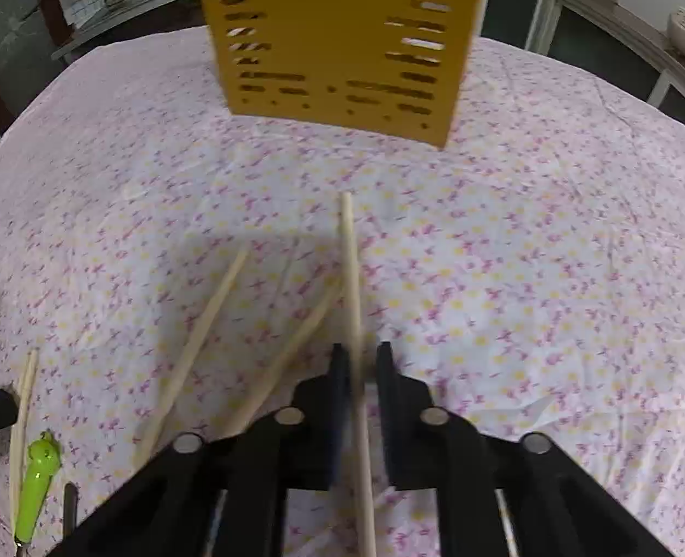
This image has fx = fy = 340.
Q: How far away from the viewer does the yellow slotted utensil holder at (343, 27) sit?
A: The yellow slotted utensil holder at (343, 27) sits about 5.3 in away.
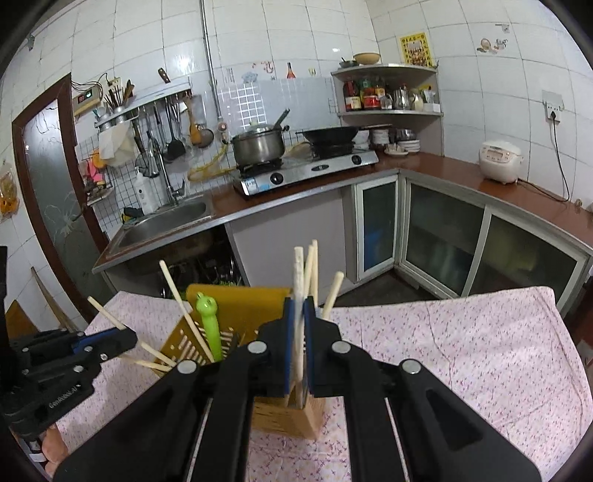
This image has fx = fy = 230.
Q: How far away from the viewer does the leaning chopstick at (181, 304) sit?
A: The leaning chopstick at (181, 304) sits about 8.5 in away.
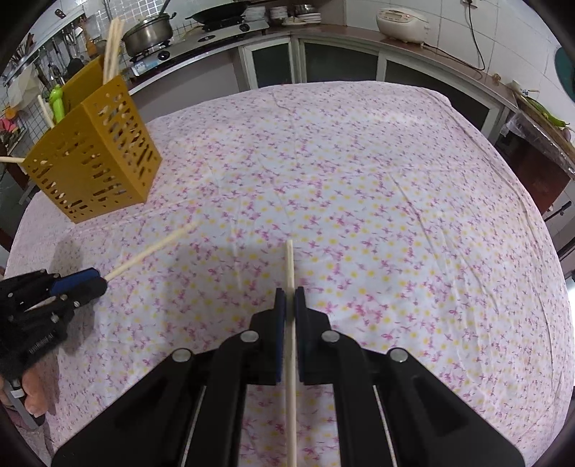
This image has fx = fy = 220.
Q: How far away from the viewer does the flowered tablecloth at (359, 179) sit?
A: The flowered tablecloth at (359, 179) sits about 7.2 in away.
